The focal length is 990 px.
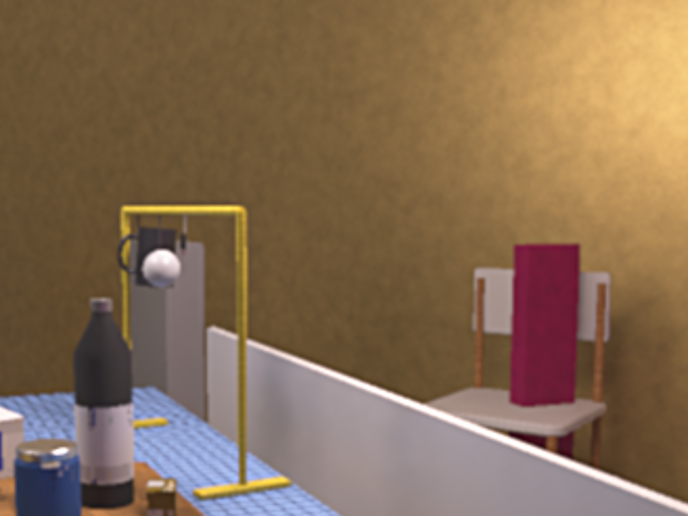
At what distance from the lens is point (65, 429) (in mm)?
1931

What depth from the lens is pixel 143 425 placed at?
6.404 ft

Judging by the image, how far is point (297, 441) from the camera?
1939 mm

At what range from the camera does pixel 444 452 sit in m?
1.445

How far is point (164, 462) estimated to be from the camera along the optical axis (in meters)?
1.695

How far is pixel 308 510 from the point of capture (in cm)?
144.8

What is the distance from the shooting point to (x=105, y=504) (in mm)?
1418
